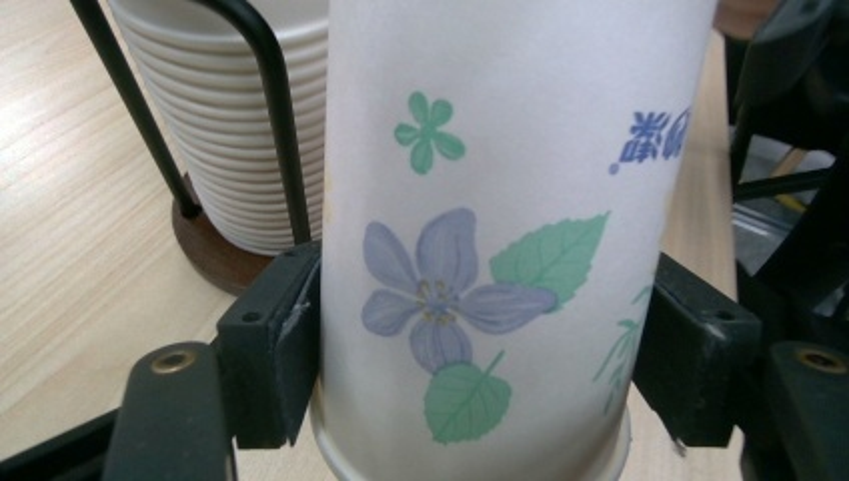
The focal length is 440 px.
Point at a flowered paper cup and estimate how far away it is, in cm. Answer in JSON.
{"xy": [507, 105], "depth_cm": 4.4}
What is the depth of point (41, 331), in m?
0.167
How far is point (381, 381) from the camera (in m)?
0.059
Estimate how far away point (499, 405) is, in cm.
5.5
